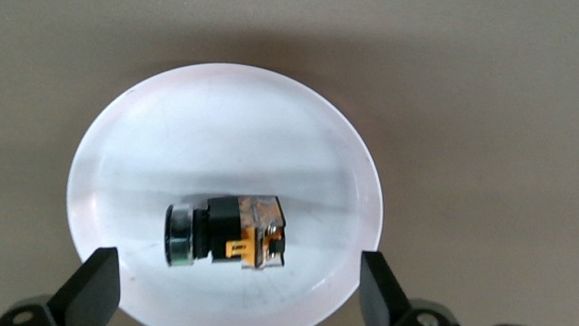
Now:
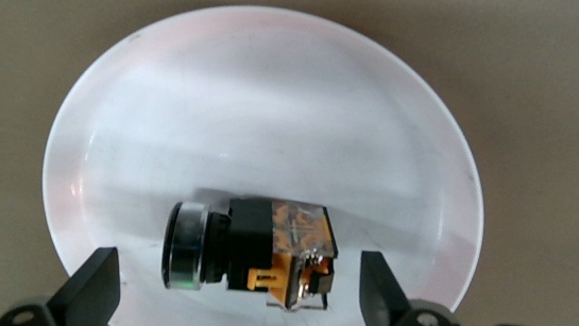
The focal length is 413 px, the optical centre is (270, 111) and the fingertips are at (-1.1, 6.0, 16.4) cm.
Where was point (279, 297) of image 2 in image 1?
[250, 260]
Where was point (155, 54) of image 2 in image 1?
[143, 102]
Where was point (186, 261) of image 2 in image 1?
[181, 244]
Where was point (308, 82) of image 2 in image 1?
[253, 109]
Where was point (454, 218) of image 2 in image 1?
[364, 190]
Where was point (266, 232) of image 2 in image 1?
[235, 215]
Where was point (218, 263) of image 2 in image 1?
[204, 242]
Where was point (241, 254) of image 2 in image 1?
[219, 233]
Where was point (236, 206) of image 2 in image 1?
[212, 203]
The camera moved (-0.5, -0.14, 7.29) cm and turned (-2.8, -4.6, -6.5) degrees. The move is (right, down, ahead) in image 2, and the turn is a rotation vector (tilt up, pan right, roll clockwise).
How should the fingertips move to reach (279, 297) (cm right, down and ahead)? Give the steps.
Match in image 1: (250, 260)
Lens distortion: small
With the camera's turn undone = (250, 260) rotated by (2.8, 4.6, 6.5) degrees = (268, 236)
Shift in y = 236 - 297 = -61 px
Pixels from centre = 236 - 111 = 125 px
Depth = (focal length · move down - pixels from centre · move ahead) / shift = (413 · (-0.14) - 125 · 7.29) / (-61) = (-57.82 - 911.25) / (-61) = -969.07 / (-61) = 15.9 cm
Right of the camera = (x - centre x) · depth / focal length = (279 - 270) · 15.9 / 413 = 0.3 cm
Down from the camera = (y - centre y) · depth / focal length = (297 - 111) · 15.9 / 413 = 7.2 cm
From the fingertips = (right, down, depth) - fingertips = (0.3, 7.2, 15.9) - (-1.1, 6.0, 16.4) = (1.4, 1.2, -0.5) cm
If I closed now, would that point be between the fingertips? maybe
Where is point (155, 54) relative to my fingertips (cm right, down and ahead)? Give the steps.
Match in image 1: (143, 102)
Lens distortion: small
With the camera's turn undone = (143, 102) rotated by (2.8, 4.6, 6.5) degrees = (181, 70)
Shift in x = 181 - 155 = 26 px
Pixels from centre = 181 - 270 = -89 px
Depth = (focal length · move right - pixels from centre · move ahead) / shift = (413 · (-0.5) - (-89) · 7.29) / 26 = (-206.5 - (-648.81)) / 26 = 442.31 / 26 = 17.0 cm
Right of the camera = (x - centre x) · depth / focal length = (155 - 270) · 17.0 / 413 = -4.7 cm
Down from the camera = (y - centre y) · depth / focal length = (54 - 111) · 17.0 / 413 = -2.3 cm
From the fingertips = (right, down, depth) - fingertips = (-4.7, -2.3, 17.0) - (-1.1, 6.0, 16.4) = (-3.6, -8.3, 0.6) cm
If I closed now, would that point be between the fingertips? no
